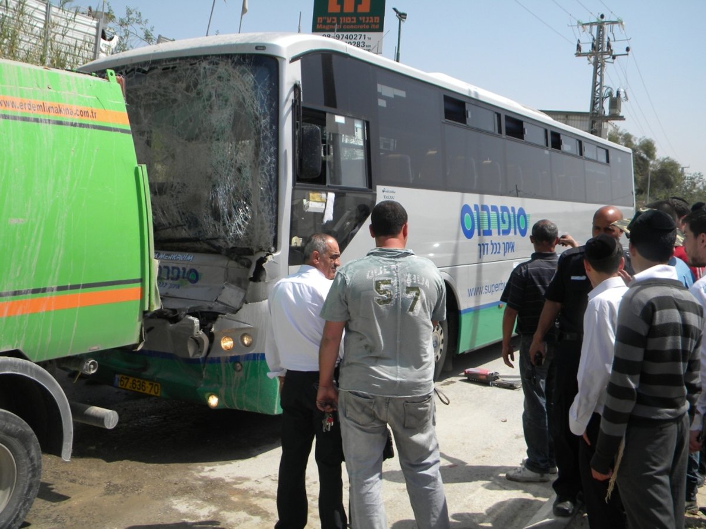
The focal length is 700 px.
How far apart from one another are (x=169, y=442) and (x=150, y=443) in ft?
0.52

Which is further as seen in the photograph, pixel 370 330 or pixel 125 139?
pixel 125 139

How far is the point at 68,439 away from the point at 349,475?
1.93 meters

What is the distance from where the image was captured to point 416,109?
25.7 feet

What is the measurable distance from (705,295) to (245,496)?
3.34 metres

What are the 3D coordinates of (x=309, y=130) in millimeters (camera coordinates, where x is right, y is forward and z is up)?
(-371, 5969, 1153)

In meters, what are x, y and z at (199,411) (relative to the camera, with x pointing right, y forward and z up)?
(-1.60, 7.25, -1.53)

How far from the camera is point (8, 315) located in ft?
13.1

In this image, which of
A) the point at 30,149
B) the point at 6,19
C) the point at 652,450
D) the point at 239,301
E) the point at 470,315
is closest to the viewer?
the point at 652,450

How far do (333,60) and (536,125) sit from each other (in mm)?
5182

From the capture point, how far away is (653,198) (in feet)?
196

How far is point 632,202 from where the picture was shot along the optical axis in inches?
634

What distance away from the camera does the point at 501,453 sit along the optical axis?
6141 millimetres

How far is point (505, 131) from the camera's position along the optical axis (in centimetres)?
973

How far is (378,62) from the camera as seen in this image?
7176 millimetres

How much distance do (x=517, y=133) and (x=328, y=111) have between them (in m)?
4.51

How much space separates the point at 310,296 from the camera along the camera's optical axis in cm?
398

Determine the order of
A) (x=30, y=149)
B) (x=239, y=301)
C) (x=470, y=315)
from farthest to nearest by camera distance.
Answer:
(x=470, y=315)
(x=239, y=301)
(x=30, y=149)

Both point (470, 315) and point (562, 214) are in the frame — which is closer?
point (470, 315)

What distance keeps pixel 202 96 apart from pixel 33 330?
2.84 meters

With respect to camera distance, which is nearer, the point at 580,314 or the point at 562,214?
the point at 580,314

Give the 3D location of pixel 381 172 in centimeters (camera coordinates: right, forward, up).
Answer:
(29, 709, 94)

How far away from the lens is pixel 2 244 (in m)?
3.92
